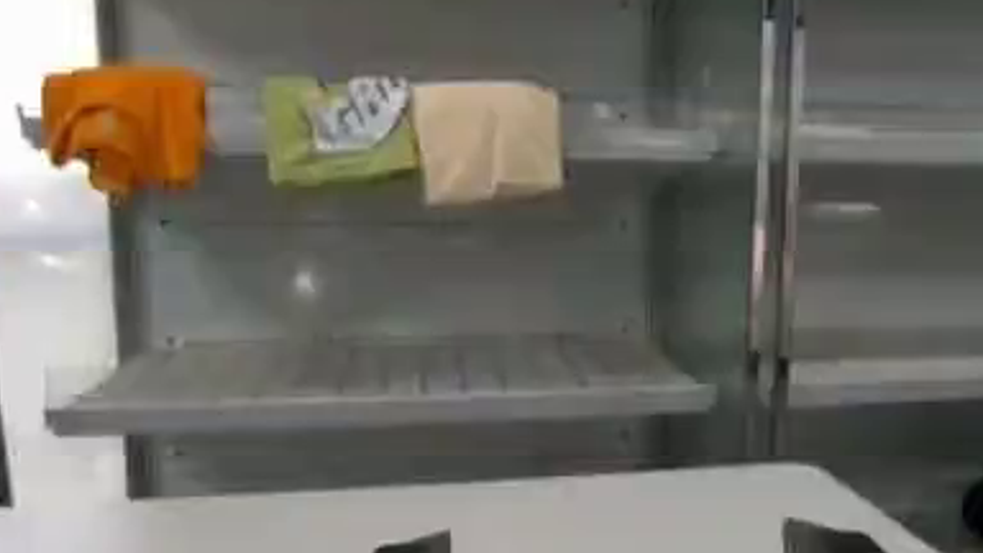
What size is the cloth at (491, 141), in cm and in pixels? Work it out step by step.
Real size ≈ 18.4 cm
Edge pixels: (422, 145), (560, 138)
Apparent size = sqrt((560 - 422)^2 + (145 - 138)^2) = 138 px
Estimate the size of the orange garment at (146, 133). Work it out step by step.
Real size ≈ 18.6 cm
Edge pixels: (47, 133), (206, 133)
Apparent size = 206 - 47 = 159 px
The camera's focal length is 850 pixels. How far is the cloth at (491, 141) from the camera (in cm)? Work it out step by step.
Depth = focal length * real size / apparent size = 850 * 18.4 / 138 = 113.3 cm
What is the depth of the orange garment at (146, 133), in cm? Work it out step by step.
Depth = focal length * real size / apparent size = 850 * 18.6 / 159 = 99.4 cm
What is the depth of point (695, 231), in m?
1.393
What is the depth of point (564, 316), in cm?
157.8
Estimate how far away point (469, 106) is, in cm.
112.6
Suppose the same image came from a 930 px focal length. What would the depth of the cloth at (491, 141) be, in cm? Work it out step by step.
Depth = focal length * real size / apparent size = 930 * 18.4 / 138 = 124.0 cm
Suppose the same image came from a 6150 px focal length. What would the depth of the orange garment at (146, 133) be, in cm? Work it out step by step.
Depth = focal length * real size / apparent size = 6150 * 18.6 / 159 = 719.4 cm
